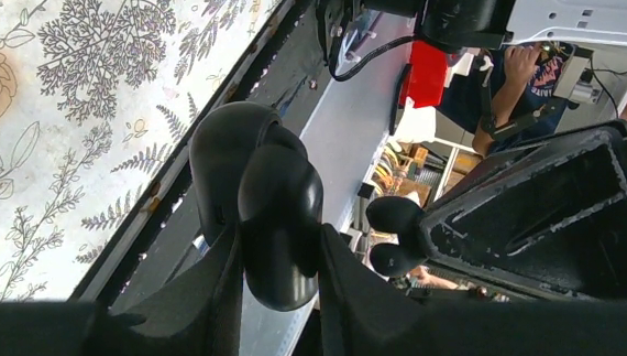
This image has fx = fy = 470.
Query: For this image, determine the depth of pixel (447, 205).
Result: Around 6.5 in.
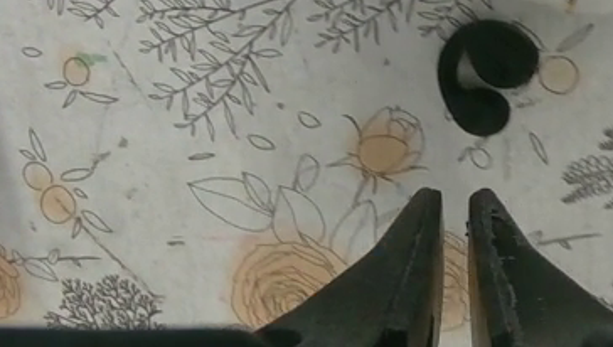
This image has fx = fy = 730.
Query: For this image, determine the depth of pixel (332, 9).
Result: Around 7.1 in.
